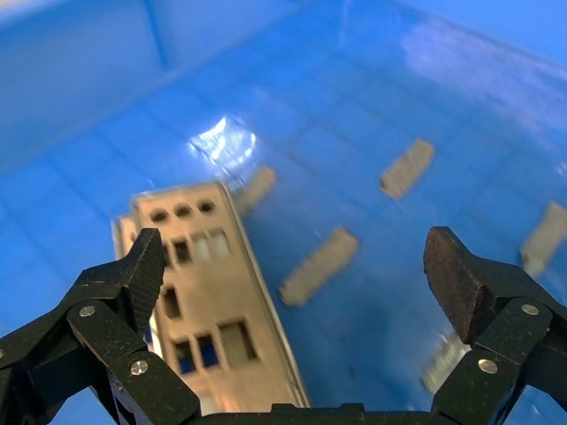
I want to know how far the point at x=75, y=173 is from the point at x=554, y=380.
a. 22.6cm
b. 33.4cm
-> a
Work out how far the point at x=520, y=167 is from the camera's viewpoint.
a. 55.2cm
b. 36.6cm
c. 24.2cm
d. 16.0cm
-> c
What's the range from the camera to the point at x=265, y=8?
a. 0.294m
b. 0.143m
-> a
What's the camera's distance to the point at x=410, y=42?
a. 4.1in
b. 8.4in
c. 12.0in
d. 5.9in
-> c
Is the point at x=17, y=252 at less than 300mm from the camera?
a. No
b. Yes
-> b
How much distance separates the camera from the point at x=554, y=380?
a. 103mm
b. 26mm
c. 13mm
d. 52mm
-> a
